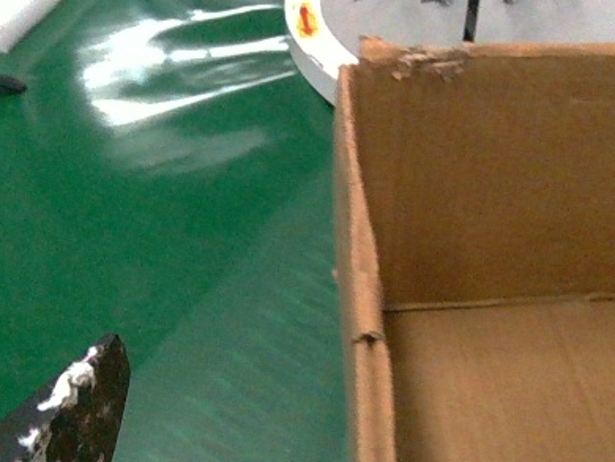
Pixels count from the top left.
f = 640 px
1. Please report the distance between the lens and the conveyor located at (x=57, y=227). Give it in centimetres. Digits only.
53.3
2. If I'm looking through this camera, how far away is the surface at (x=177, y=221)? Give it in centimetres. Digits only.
53.3
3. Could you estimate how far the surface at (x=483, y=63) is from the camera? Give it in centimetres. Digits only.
30.8
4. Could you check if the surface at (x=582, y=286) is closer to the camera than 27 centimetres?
no
